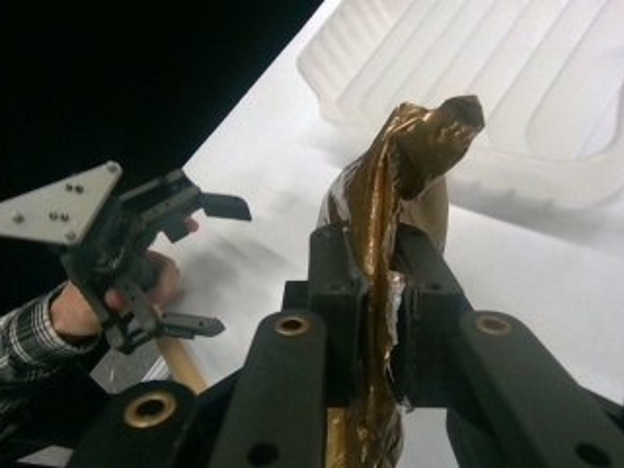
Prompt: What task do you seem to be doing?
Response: Picking up a shiny wrapped package

Prompt: Say whether the point at (392, 305) is located less than 0.035 meters from the camera that shot this.
Response: No.

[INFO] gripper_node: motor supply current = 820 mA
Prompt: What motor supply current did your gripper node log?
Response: 820 mA

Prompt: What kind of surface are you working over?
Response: A white tabletop

Prompt: As seen in the photo, which lies farther from the camera: the point at (320, 301) or the tub seen at (519, 88)?
Response: tub seen at (519, 88)

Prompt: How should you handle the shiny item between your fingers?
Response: Hold it firmly enough not to drop it, but gently so the crinkly wrapper doesn't tear.

